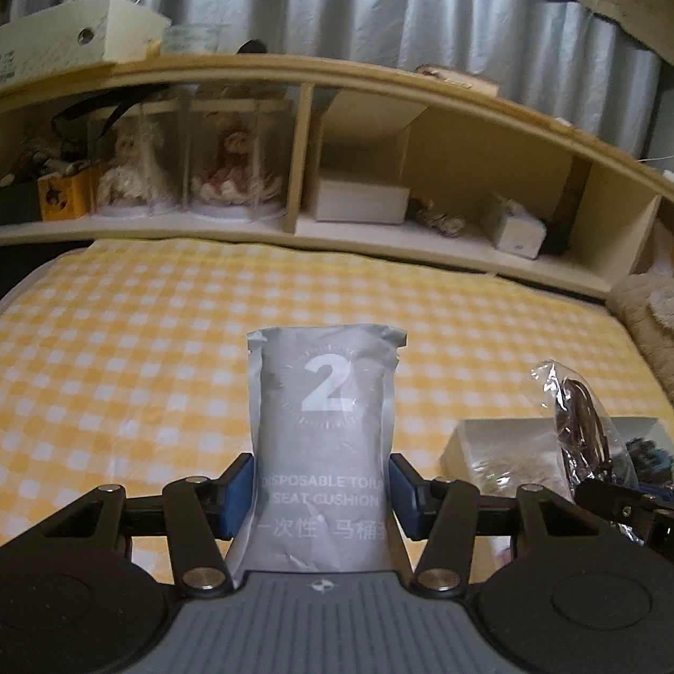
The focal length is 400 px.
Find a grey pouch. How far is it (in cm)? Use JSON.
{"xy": [323, 422], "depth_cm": 14.9}
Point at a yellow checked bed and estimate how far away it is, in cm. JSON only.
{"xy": [109, 364], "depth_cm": 38.9}
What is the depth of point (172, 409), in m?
0.365
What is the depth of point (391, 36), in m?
0.636
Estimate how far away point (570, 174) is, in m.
0.758
